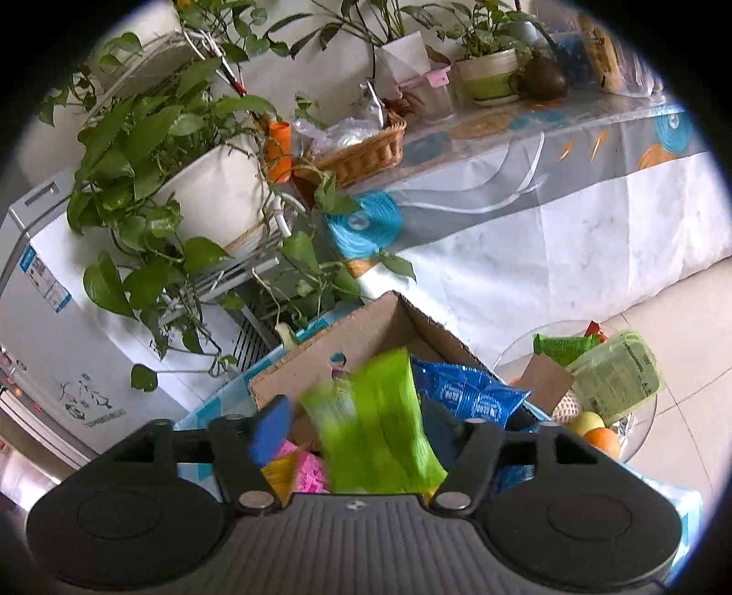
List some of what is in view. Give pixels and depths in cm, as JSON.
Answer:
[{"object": "blurred green packet", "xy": [375, 421], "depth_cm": 12.7}]

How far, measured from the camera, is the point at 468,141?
444 millimetres

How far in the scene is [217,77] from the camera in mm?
393

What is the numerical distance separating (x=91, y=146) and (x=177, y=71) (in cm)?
30.5

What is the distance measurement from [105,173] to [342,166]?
0.329 meters

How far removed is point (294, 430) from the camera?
0.363 meters

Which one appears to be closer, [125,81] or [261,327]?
[125,81]

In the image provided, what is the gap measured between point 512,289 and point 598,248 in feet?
0.578

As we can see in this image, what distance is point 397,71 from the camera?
1.695 feet

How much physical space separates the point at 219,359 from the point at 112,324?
186 mm

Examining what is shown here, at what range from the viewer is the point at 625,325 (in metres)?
0.533

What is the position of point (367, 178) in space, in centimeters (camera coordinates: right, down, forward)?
(1.8, -20.6, 49.3)

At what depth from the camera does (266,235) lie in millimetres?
454

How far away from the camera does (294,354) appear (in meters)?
0.351

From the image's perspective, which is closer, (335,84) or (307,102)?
(307,102)

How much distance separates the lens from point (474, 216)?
0.447m

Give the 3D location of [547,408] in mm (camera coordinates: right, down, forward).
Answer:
(256, 127, 391)
